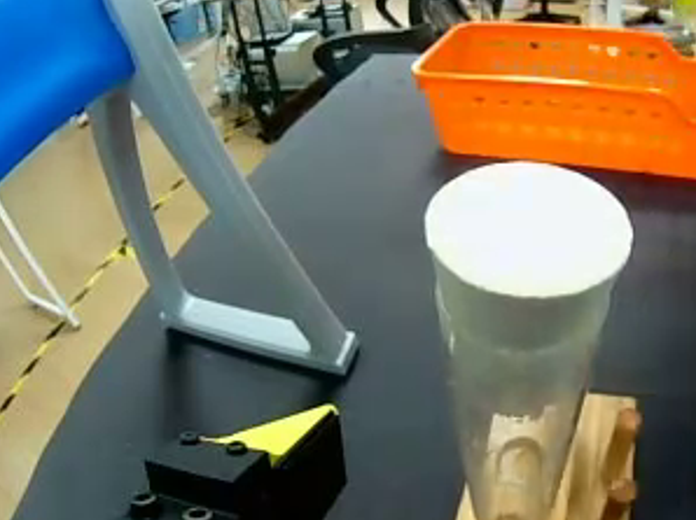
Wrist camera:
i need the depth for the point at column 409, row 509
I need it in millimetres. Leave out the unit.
233
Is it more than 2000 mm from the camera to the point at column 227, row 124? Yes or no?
yes
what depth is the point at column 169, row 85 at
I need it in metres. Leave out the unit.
0.206
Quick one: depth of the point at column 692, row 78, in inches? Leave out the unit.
15.2
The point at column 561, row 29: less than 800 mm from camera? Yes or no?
yes
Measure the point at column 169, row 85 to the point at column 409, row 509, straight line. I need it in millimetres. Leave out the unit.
232
